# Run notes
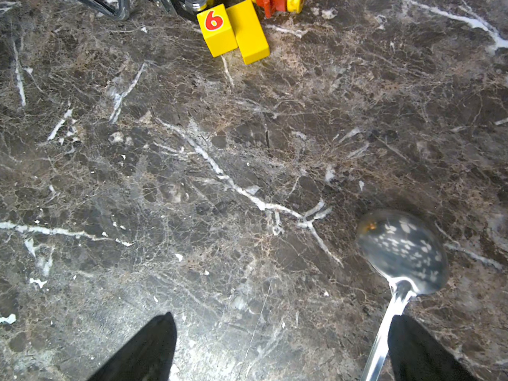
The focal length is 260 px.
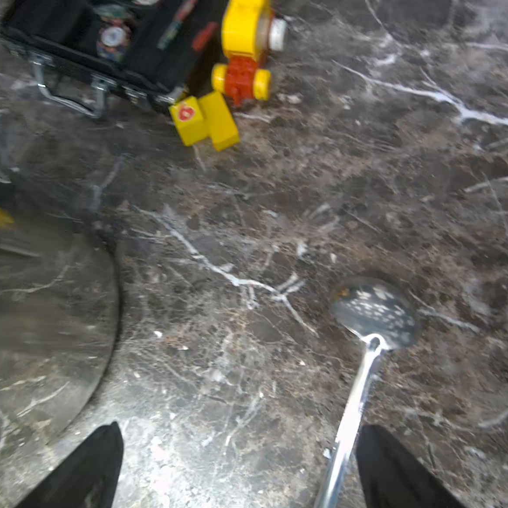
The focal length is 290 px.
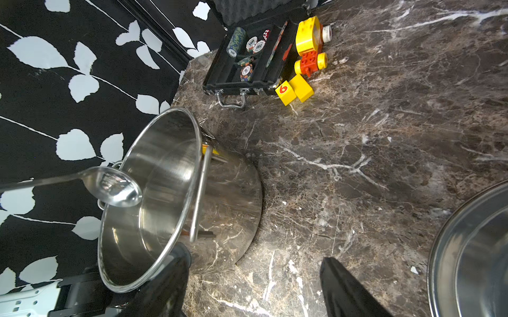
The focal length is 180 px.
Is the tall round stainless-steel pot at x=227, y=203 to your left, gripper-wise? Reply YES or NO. YES
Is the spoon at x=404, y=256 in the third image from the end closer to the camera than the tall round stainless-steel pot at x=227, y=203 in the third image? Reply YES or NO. YES
